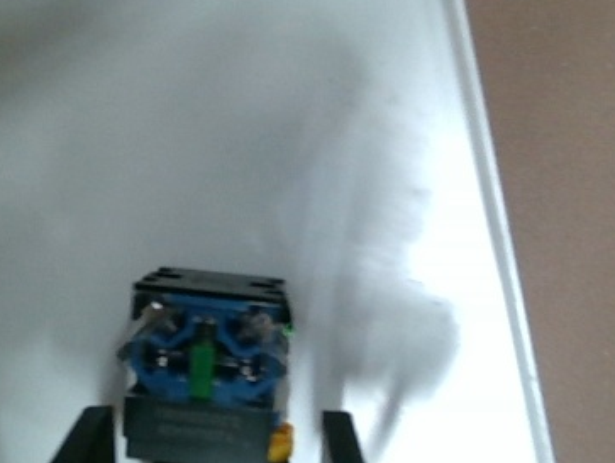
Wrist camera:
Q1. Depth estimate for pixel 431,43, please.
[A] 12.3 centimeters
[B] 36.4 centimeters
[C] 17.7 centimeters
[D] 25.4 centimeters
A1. [C]

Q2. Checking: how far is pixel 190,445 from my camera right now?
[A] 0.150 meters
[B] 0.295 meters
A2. [A]

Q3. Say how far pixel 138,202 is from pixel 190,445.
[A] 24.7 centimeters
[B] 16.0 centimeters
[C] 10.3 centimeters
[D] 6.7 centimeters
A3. [D]

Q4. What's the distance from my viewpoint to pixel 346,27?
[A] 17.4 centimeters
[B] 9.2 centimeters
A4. [A]

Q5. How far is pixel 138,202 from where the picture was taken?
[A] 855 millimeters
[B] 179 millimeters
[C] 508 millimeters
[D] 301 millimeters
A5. [B]

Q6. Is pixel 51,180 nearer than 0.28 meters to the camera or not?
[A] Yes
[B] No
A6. [A]

